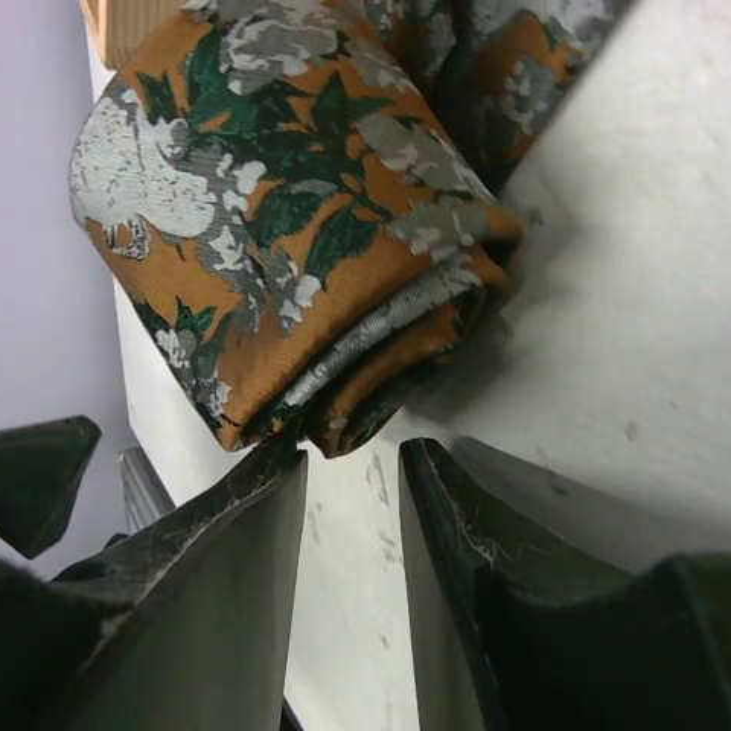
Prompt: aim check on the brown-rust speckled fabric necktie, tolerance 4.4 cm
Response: no

